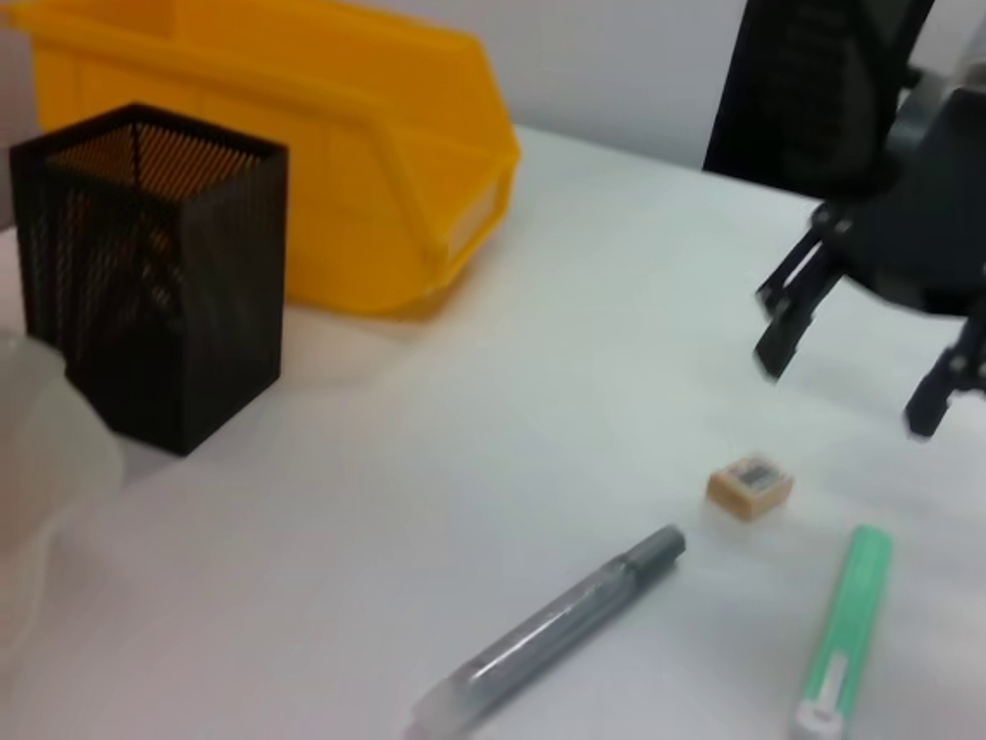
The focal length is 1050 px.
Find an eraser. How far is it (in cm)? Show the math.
Position in the image: (750, 487)
Opposite edges: (723, 469), (777, 505)
Apparent size = √((777 - 723)² + (505 - 469)²) = 65 px
Real size ≈ 2.7 cm
Distance = focal length · real size / apparent size = 1050 · 2.7 / 65 = 43.6 cm
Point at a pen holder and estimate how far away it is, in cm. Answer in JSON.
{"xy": [147, 266], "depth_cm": 36.9}
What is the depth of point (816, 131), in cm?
162.1
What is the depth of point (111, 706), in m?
0.31
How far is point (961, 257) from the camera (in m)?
0.38
